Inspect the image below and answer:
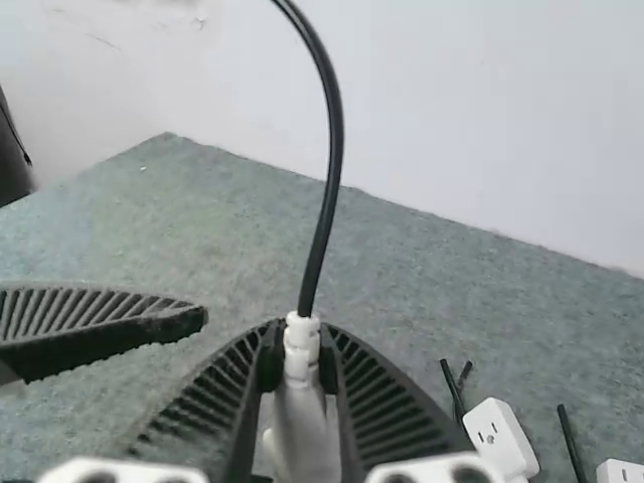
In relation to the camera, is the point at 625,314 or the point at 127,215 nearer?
the point at 625,314

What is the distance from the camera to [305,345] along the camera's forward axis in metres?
0.113

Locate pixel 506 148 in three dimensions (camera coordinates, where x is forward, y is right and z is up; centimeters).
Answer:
(45.5, 17.5, 9.4)

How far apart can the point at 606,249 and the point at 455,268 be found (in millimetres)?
149

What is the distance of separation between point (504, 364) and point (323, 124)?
352mm

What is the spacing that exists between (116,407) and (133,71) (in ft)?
1.864

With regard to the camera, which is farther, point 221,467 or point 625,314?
point 625,314

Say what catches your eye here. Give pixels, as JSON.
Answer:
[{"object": "black cord", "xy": [336, 151]}]

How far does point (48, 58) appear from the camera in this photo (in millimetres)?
844

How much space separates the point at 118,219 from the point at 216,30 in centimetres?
26.7

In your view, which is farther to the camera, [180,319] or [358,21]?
[358,21]

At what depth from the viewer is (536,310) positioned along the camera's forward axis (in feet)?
1.343

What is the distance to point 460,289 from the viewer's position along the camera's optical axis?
432 millimetres

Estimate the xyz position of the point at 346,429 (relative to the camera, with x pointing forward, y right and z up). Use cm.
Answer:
(8.7, 0.3, -3.6)

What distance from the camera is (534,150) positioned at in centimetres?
43.9

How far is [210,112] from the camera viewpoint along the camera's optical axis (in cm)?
66.9

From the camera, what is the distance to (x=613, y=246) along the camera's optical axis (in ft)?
1.463

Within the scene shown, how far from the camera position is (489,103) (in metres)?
0.440
